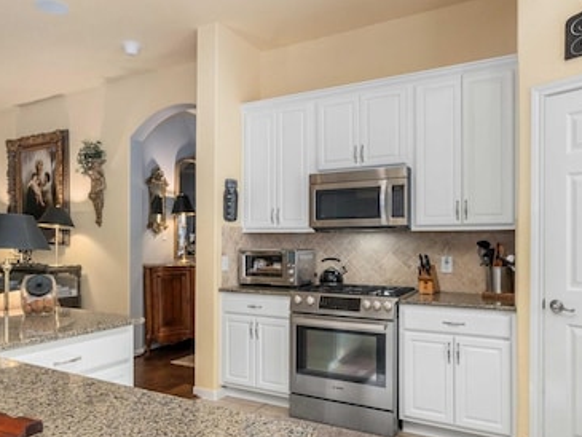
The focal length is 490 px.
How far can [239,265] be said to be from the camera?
163 inches

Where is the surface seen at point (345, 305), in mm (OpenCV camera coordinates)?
(361, 586, 3295)

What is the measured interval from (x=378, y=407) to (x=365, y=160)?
1713 millimetres

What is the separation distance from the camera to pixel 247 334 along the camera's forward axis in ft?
12.5

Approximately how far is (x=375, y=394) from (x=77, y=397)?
2356 mm

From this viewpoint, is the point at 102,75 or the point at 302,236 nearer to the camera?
the point at 302,236

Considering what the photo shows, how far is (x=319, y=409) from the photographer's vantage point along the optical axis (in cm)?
336

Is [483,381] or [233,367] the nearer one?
[483,381]

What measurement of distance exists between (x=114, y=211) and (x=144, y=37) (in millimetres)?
1973

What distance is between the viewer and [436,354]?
308 centimetres

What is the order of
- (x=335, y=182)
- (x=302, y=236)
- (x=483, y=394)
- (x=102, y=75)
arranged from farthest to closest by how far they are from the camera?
1. (x=102, y=75)
2. (x=302, y=236)
3. (x=335, y=182)
4. (x=483, y=394)

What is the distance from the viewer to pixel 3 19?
3823 millimetres

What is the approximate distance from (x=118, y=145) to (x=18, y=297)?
9.82 feet

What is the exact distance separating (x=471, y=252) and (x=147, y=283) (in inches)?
136

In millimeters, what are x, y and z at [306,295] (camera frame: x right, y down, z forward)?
(109, 546, 3439)

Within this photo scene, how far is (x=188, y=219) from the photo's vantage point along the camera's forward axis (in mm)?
6550

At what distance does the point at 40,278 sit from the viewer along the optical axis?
245cm

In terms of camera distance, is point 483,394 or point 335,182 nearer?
point 483,394

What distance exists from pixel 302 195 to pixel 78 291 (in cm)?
308

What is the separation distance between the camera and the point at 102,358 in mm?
2161

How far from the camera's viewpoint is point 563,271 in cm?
260

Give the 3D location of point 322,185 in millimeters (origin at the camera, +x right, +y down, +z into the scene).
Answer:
(234, -239, 3686)

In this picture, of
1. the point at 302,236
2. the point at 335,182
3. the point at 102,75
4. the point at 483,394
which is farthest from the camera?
the point at 102,75
